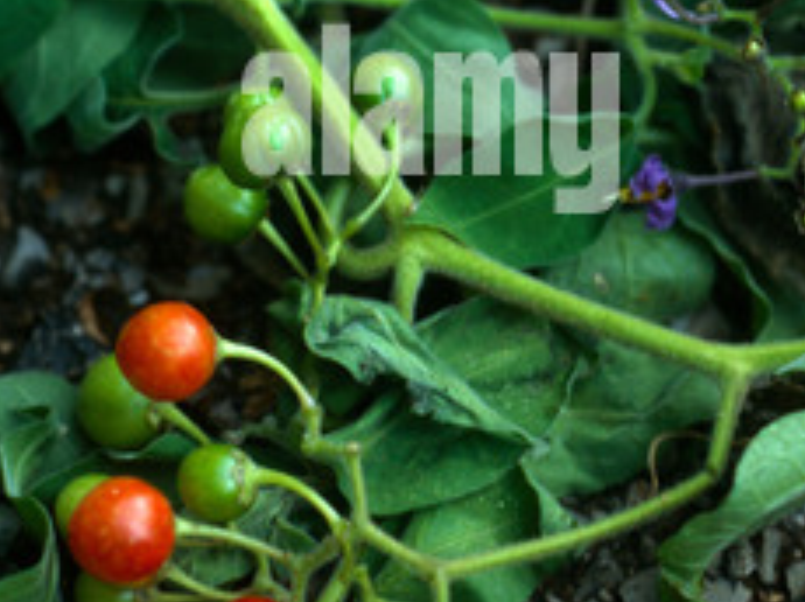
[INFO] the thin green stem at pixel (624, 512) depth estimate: 30 centimetres
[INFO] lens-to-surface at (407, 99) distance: 31 centimetres
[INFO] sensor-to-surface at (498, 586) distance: 30 centimetres
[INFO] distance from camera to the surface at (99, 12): 32 centimetres
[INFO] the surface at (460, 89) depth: 31 centimetres
